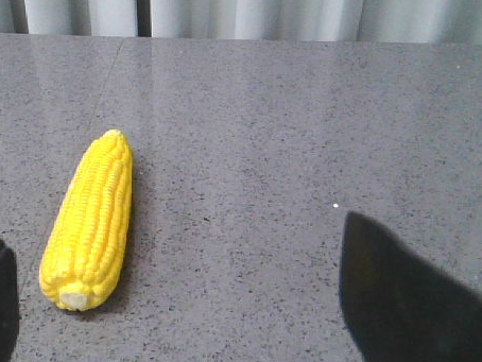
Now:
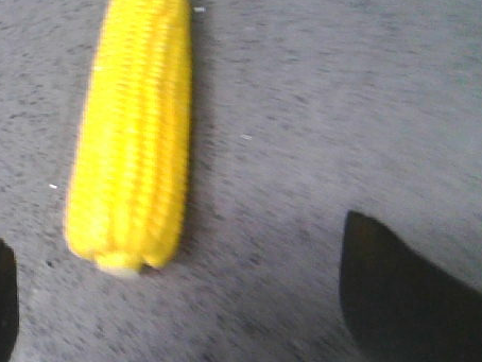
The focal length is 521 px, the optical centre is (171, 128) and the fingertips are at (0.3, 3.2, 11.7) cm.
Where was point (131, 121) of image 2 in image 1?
[91, 205]
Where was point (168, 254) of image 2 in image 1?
[109, 286]
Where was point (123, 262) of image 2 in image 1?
[78, 289]
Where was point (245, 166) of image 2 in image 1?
[166, 255]
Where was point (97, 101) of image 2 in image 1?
[69, 199]
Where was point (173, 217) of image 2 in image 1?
[115, 261]
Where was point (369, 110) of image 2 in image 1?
[250, 224]
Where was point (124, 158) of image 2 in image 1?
[84, 224]
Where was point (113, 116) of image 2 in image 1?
[78, 204]
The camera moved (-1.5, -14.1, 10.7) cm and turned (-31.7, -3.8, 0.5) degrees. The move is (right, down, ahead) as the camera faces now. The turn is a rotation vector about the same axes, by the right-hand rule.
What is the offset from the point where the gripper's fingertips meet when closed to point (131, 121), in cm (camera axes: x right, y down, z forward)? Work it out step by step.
Same point in image 1: (91, 205)
Lens distortion: small
Corrected for the turn = (91, 205) rotated by (31.7, 3.8, -0.5) degrees = (122, -95)
Parallax in y = -95 - 121 = -216 px
Pixels from centre = -95 - 128 = -223 px
Depth = (focal length · move down - pixels from centre · move ahead) / parallax = (521 · (-14.1) - (-223) · 10.7) / (-216) = (-7346.1 - (-2386.1)) / (-216) = -4960 / (-216) = 23.0 cm
Right of the camera = (x - centre x) · depth / focal length = (131 - 171) · 23.0 / 521 = -1.8 cm
Down from the camera = (y - centre y) · depth / focal length = (121 - 128) · 23.0 / 521 = -0.3 cm
From the fingertips = (right, down, depth) - fingertips = (-1.8, -0.3, 23.0) - (0.3, 3.2, 11.7) = (-2.1, -3.5, 11.3) cm
If I closed now, would that point be between the fingertips? no
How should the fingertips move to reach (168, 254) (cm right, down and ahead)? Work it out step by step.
Same point in image 1: (109, 286)
Lens distortion: small
Corrected for the turn = (109, 286) rotated by (31.7, 3.8, -0.5) degrees = (145, -10)
Parallax in y = -10 - 254 = -264 px
Pixels from centre = -10 - 128 = -138 px
Depth = (focal length · move down - pixels from centre · move ahead) / parallax = (521 · (-14.1) - (-138) · 10.7) / (-264) = (-7346.1 - (-1476.6)) / (-264) = -5869.5 / (-264) = 22.2 cm
Right of the camera = (x - centre x) · depth / focal length = (168 - 171) · 22.2 / 521 = -0.1 cm
Down from the camera = (y - centre y) · depth / focal length = (254 - 128) · 22.2 / 521 = 5.4 cm
From the fingertips = (right, down, depth) - fingertips = (-0.1, 5.4, 22.2) - (0.3, 3.2, 11.7) = (-0.4, 2.2, 10.5) cm
If I closed now, would that point be between the fingertips? no
